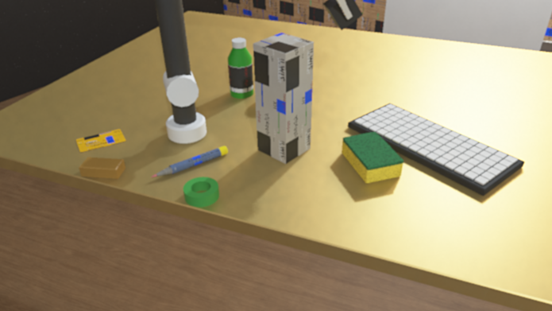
- Okay, how far behind the bottle @ 240,70 does pixel 526,44 sit? No need to be exact. Reply in plain English.
- Depth-wise, pixel 526,44 exceeds the bottle @ 240,70 by 126 centimetres.
- How far does the camera sit from the sponge @ 372,157? No need to be exact. Reply in plain English.
- By my estimate, the sponge @ 372,157 is 80 centimetres from the camera.
- distance camera the block @ 102,168
No need to be exact. Reply in plain English.
- The distance from the camera to the block @ 102,168 is 81 centimetres.
- How far is the keyboard @ 439,148 from where the picture was taken? No need to be exact. Reply in plain English.
- Seen from the camera, the keyboard @ 439,148 lies at a depth of 86 centimetres.
- Going by depth from the camera, is pixel 223,240 the nearer one relative to pixel 346,158?
- No
- In three-dimensional space, how far apart are the keyboard @ 439,148 and the block @ 102,168? No need to be exact. Reply in plain English.
- The distance from the keyboard @ 439,148 to the block @ 102,168 is 60 centimetres.
